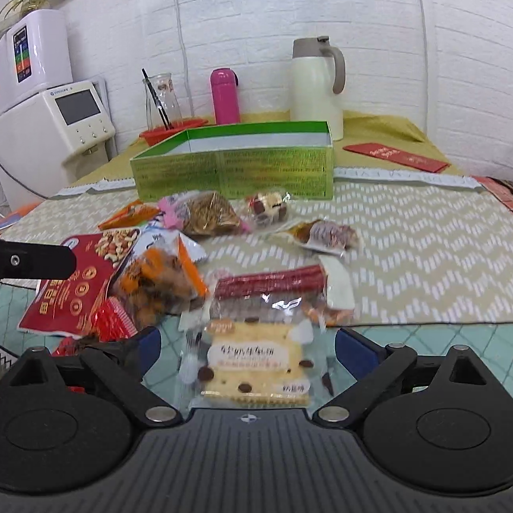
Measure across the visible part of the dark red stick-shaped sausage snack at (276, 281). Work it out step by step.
Real span ≈ 7.7 cm
Edge pixels: (217, 285), (325, 278)
Span in pixels = √((325 − 217)² + (285 − 278)²) = 108 px
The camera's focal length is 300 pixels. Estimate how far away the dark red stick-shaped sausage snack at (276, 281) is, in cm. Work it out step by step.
Depth = focal length × real span ÷ span in pixels = 300 × 7.7 ÷ 108 = 21.4 cm
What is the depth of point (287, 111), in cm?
72.7
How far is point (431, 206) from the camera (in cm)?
31.8
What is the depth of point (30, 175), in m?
0.725
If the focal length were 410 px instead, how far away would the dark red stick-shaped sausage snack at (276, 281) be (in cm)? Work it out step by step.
Depth = focal length × real span ÷ span in pixels = 410 × 7.7 ÷ 108 = 29.2 cm
